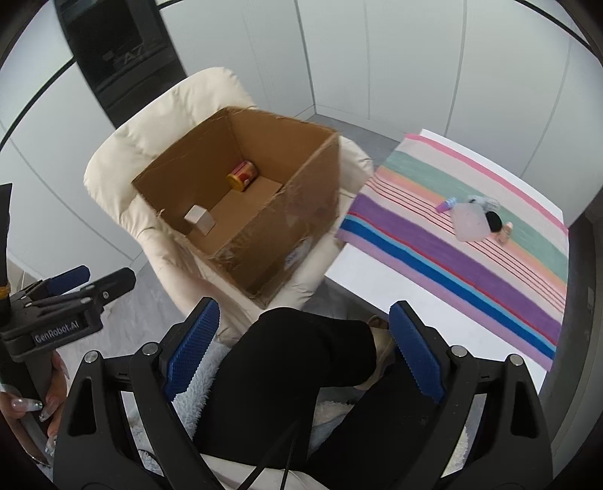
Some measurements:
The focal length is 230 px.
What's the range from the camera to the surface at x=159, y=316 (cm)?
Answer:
94.6 cm
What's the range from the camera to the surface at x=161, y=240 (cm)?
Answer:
43.8 cm
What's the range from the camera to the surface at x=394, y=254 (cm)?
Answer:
41.6 cm
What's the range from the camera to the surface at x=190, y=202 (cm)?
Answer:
50.4 cm
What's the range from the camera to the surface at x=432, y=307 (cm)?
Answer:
35.9 cm
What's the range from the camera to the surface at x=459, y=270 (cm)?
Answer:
37.8 cm
